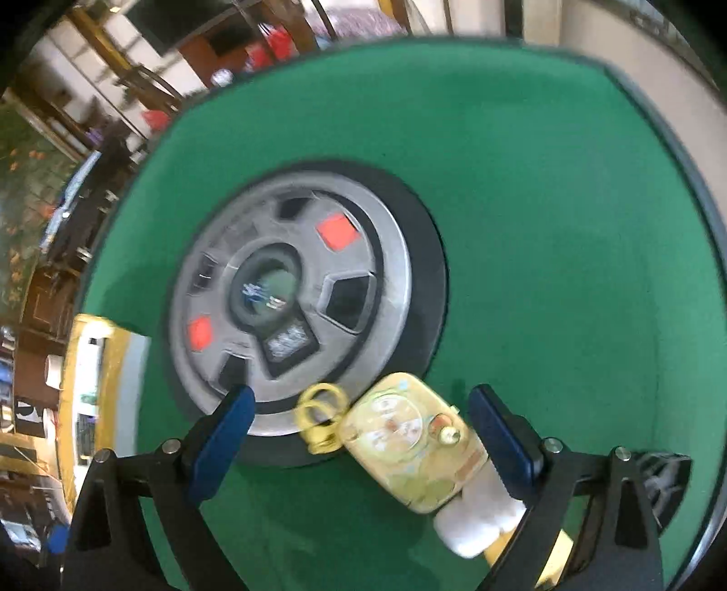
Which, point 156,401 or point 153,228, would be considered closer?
point 156,401

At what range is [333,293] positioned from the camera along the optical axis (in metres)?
0.16

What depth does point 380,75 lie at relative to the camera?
0.768 ft

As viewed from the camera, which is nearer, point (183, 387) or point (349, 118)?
point (183, 387)

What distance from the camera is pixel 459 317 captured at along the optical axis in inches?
5.43

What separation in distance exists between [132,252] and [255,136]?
0.21 metres

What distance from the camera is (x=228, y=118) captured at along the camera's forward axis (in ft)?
0.97

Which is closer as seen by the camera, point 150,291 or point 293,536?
point 293,536

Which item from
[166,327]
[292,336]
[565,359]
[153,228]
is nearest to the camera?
[565,359]

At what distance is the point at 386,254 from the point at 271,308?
0.255ft

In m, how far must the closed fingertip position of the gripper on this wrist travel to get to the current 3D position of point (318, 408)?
0.03

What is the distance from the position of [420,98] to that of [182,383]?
31.5 centimetres

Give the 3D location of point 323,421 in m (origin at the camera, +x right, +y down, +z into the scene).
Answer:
(-0.020, 0.060, 0.136)

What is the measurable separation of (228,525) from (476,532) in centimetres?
15.8

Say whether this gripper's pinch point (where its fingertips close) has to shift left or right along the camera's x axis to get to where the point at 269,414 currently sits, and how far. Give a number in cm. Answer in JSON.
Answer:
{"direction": "left", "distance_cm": 5.5}

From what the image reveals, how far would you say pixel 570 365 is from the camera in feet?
0.37

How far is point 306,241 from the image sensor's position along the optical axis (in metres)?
0.18

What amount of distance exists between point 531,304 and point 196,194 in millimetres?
314

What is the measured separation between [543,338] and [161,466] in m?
0.17

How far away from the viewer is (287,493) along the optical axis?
0.427 ft

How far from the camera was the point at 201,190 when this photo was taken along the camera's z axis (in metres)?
0.24

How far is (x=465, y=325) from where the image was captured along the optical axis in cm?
13.6

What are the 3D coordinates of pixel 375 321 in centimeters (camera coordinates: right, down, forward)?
(0.7, 0.8, 14.8)

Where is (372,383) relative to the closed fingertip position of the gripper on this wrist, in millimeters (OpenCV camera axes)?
(4, 3, 9)

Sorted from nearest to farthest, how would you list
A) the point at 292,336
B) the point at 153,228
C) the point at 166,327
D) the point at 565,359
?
the point at 565,359 < the point at 292,336 < the point at 166,327 < the point at 153,228

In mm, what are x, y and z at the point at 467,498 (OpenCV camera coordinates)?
(43, 77, 88)

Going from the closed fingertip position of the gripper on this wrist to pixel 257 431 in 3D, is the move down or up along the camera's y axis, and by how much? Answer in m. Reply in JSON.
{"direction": "down", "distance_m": 0.037}
